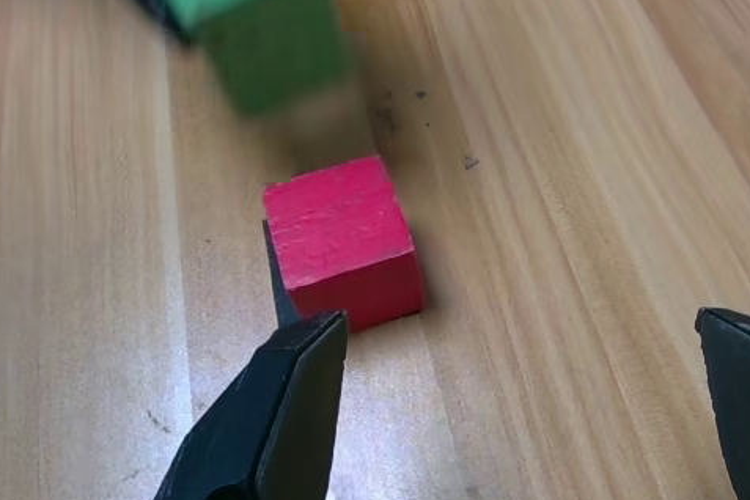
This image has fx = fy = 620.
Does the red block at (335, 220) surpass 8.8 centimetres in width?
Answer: no
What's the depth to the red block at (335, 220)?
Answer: Looks like 18.5 centimetres.
